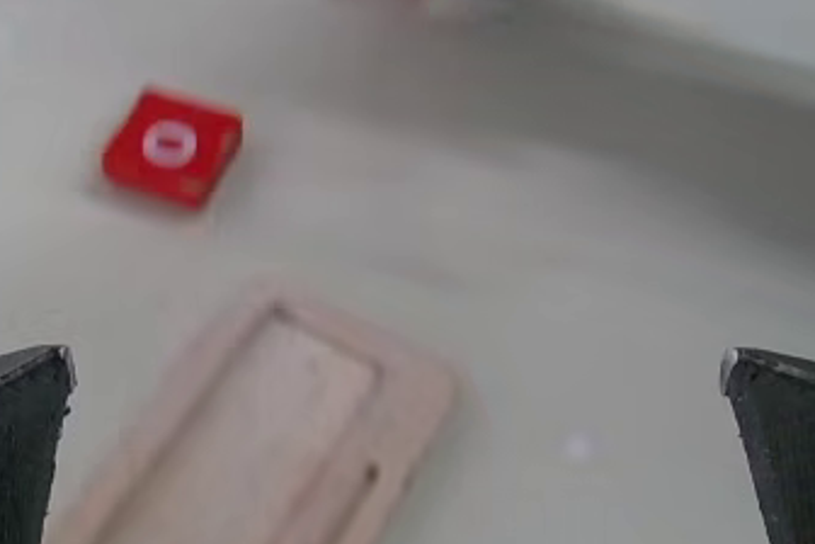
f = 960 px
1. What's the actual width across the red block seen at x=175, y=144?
The red block seen at x=175, y=144: about 3.0 centimetres.
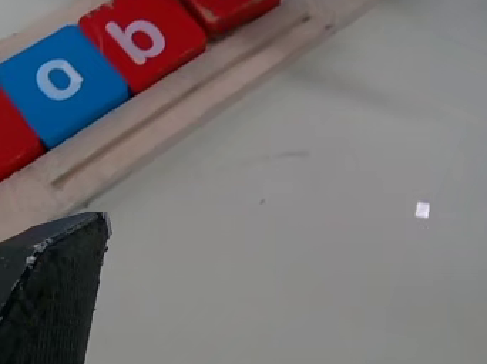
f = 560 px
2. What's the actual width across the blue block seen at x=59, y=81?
The blue block seen at x=59, y=81: about 2.9 centimetres.
